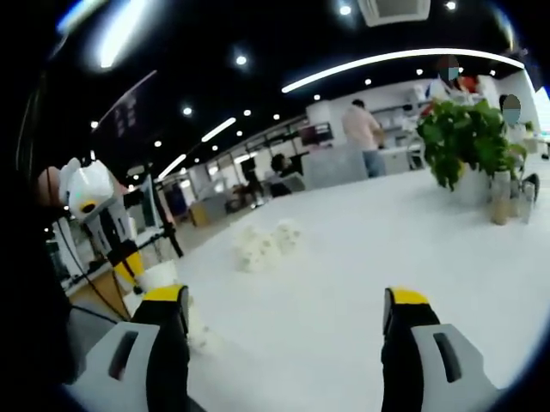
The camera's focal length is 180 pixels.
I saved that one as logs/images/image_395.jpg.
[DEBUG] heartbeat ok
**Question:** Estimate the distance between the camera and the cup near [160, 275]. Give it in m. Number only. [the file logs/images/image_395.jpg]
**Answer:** 0.18

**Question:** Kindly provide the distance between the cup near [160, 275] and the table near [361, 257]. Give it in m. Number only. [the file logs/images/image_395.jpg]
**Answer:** 0.37

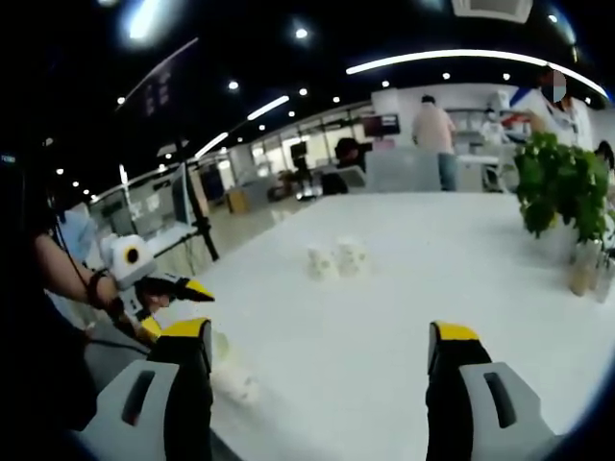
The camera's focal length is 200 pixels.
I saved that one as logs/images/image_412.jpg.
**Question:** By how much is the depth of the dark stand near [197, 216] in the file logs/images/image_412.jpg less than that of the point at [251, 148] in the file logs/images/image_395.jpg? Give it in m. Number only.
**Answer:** 4.74

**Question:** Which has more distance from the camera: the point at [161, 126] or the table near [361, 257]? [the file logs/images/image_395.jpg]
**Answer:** point at [161, 126]

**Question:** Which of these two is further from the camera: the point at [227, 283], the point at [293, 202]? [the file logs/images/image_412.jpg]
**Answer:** point at [293, 202]

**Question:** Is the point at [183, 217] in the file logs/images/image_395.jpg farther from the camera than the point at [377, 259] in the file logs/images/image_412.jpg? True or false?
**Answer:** True

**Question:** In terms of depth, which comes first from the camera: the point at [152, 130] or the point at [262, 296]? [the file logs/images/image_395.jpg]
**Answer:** point at [262, 296]

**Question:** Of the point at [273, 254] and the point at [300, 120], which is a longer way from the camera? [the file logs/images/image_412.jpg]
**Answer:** point at [300, 120]

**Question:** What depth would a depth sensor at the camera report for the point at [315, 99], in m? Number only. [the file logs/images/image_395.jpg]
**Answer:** 4.51

